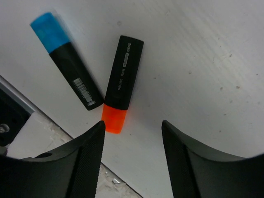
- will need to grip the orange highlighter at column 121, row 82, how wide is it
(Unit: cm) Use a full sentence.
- The true width of the orange highlighter at column 121, row 82 is 2.7 centimetres.
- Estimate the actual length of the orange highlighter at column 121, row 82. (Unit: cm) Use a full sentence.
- Taking its longest dimension, the orange highlighter at column 121, row 82 measures about 10.3 centimetres.
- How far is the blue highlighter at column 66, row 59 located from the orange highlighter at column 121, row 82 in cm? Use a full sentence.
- The orange highlighter at column 121, row 82 lies at a distance from the blue highlighter at column 66, row 59 of about 6.1 centimetres.
